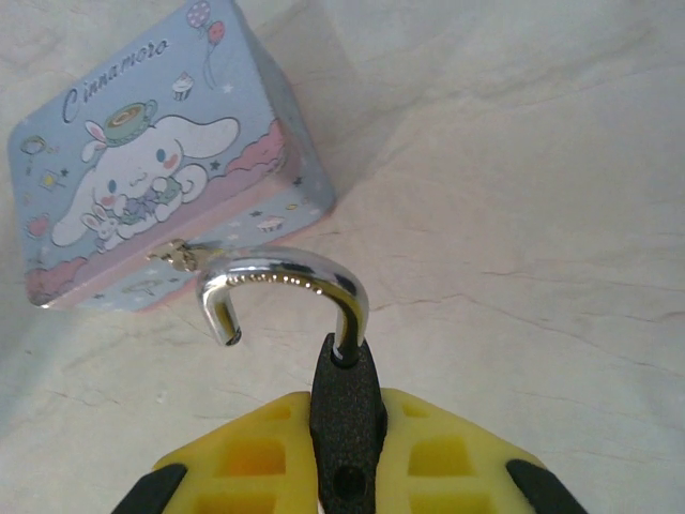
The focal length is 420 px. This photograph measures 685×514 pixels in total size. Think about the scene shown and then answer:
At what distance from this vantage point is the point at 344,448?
7.4cm

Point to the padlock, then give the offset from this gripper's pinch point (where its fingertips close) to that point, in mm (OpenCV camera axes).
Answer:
[345, 407], offset (0, -7, -14)

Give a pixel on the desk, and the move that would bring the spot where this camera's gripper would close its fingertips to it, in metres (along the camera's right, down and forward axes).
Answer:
[536, 214], offset (0.105, -0.058, 0.130)

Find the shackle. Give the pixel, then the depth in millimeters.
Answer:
[284,273], 66 millimeters

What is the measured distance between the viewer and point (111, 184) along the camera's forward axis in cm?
23.0

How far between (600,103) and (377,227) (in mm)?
137

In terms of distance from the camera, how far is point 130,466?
277 millimetres

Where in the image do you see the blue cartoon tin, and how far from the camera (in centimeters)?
(150, 182), 22.0 centimeters

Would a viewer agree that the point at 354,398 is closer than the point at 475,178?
Yes

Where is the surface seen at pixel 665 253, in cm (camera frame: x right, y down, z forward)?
(15.7, -0.3, 20.0)

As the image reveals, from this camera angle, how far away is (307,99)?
0.943 feet

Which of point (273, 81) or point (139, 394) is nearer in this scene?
point (273, 81)

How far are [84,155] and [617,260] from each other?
0.963 feet

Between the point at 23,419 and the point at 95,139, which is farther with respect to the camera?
the point at 23,419

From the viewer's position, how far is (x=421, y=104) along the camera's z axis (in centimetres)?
25.8

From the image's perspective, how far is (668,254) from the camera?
0.20 metres

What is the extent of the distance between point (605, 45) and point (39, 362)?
0.44 m

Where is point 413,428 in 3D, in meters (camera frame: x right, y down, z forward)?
(0.013, 0.030, 0.074)

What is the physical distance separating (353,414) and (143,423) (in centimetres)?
25.5

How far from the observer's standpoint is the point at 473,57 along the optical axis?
0.25 metres

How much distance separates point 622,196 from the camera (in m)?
0.21
